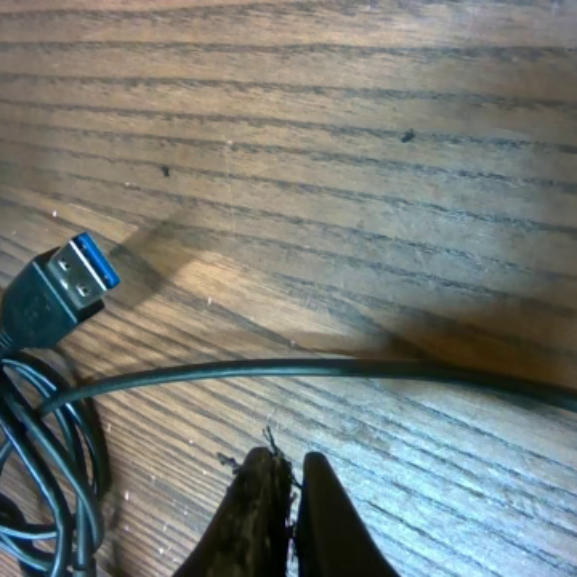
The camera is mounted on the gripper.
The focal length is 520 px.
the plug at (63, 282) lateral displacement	4.8 cm to the left
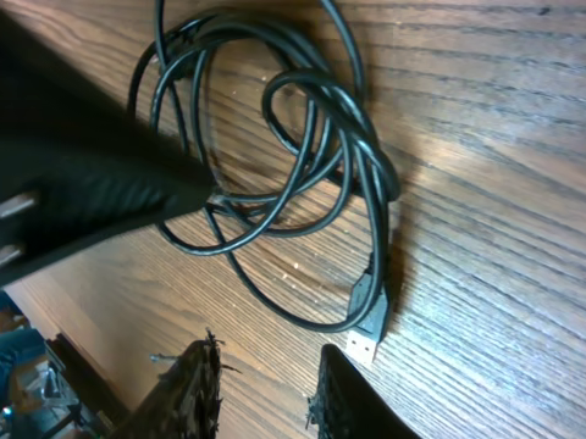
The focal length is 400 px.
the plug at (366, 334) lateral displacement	3.9 cm to the right
